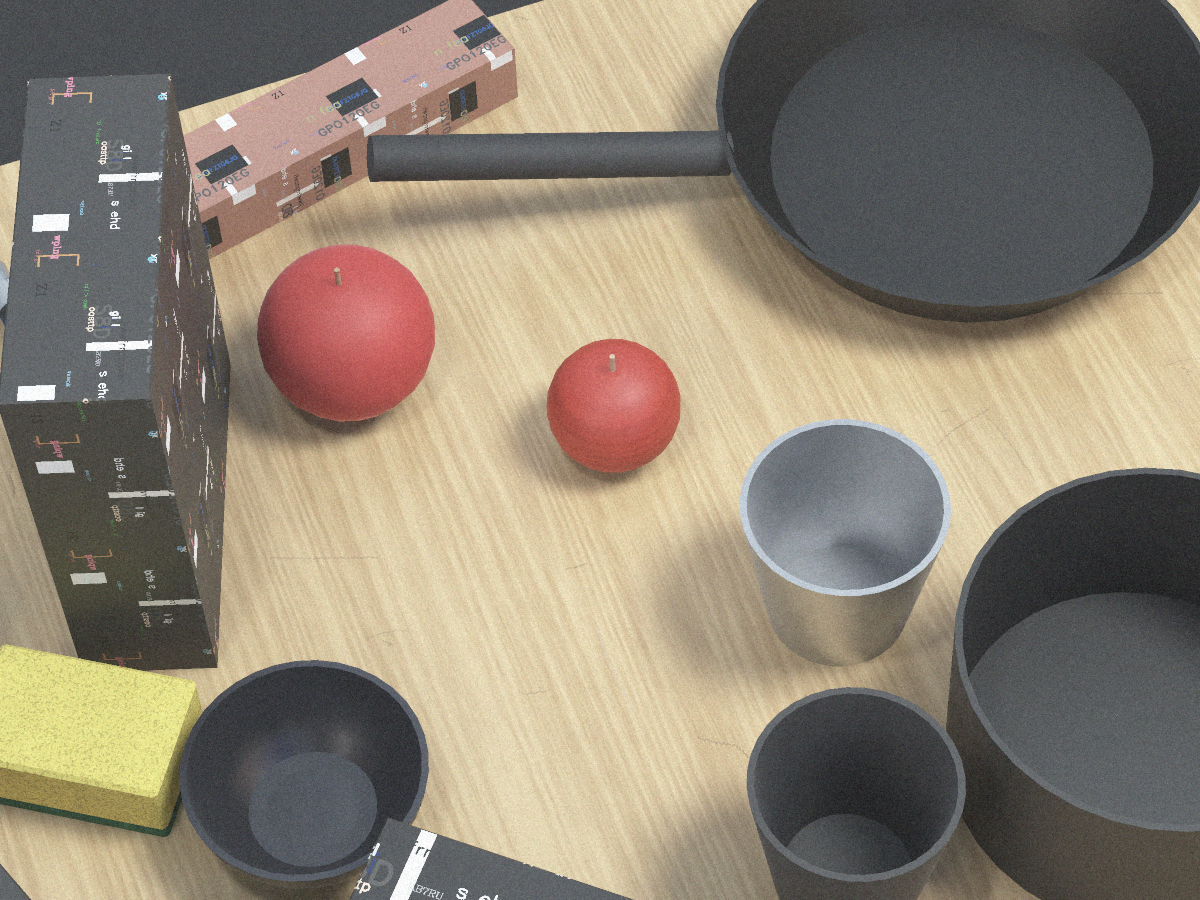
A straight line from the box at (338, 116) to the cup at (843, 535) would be 1 ft long.
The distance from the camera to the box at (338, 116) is 5 ft.
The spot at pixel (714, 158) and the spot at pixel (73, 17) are 3 ft apart.
